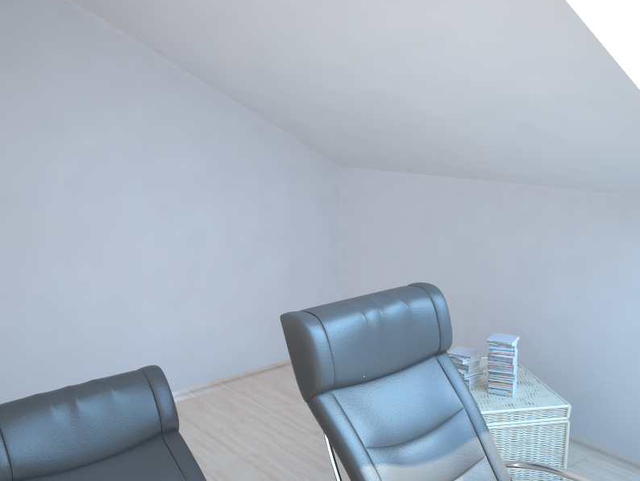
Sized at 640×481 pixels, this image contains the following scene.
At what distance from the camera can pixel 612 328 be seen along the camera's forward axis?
3.97m

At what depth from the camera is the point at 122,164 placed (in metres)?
4.48

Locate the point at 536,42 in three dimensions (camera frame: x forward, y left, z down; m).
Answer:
(2.64, -0.79, -0.72)

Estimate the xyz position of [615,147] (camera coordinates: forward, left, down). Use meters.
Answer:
(3.28, -1.35, -0.43)

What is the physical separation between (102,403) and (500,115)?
2200 millimetres

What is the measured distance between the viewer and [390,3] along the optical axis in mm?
2769

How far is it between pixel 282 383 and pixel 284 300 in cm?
64

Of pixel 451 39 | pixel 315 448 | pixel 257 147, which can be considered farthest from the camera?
pixel 257 147

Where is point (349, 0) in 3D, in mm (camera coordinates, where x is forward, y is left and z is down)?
(2871, -117, -953)

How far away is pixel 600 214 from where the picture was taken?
3.95 m

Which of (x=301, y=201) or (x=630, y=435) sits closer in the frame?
(x=630, y=435)

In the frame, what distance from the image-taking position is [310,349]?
2504mm

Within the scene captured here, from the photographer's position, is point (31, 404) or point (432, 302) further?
point (432, 302)

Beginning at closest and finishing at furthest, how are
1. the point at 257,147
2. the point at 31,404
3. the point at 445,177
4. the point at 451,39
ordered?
the point at 31,404 < the point at 451,39 < the point at 445,177 < the point at 257,147

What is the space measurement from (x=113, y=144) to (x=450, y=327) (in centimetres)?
254

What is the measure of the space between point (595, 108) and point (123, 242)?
9.59 feet

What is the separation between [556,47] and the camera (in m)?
2.61

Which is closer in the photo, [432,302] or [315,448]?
[432,302]

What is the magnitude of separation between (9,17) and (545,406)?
3512 millimetres

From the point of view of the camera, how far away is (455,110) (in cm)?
357

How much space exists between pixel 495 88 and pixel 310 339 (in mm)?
1444

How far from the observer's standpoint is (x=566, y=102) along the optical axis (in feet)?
9.93

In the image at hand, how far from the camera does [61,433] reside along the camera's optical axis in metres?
2.57
